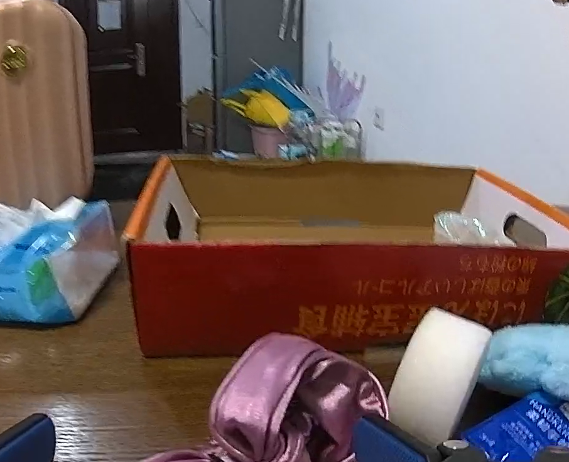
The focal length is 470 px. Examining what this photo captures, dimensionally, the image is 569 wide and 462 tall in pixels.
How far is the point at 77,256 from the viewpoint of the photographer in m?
0.292

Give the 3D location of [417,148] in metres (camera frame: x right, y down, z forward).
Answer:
(0.475, -0.299, 1.604)

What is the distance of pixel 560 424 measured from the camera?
17.8 centimetres

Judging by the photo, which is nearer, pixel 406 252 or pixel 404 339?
pixel 406 252

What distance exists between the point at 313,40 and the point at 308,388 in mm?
2797

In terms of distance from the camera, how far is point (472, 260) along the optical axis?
0.256 m

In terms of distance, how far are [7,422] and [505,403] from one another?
0.265 meters

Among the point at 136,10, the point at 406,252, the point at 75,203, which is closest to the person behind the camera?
the point at 406,252

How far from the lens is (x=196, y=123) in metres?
4.119

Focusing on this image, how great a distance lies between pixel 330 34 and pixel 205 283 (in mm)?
2423

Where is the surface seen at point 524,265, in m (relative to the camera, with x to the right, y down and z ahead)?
(0.149, 0.016, 0.264)

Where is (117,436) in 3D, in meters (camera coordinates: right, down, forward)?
(-0.076, 0.095, 0.193)

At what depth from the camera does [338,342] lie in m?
0.264

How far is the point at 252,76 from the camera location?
9.387ft

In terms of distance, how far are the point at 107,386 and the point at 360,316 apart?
0.144 metres

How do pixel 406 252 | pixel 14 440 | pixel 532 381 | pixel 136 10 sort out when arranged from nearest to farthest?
pixel 14 440
pixel 532 381
pixel 406 252
pixel 136 10

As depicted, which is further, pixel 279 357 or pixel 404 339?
pixel 404 339

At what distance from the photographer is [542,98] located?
0.961 metres

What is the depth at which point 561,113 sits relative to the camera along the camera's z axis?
2.966ft

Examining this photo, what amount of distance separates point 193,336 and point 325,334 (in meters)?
0.074

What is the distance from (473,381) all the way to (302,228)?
30.0 centimetres

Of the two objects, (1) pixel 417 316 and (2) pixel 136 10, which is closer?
(1) pixel 417 316

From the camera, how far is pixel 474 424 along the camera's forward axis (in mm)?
214
